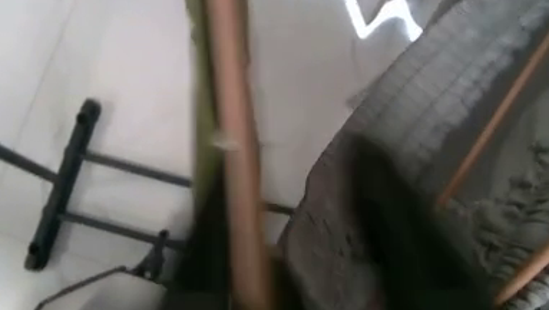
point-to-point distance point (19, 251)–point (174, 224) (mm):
354
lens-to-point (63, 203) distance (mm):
1044
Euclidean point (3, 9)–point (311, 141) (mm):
842
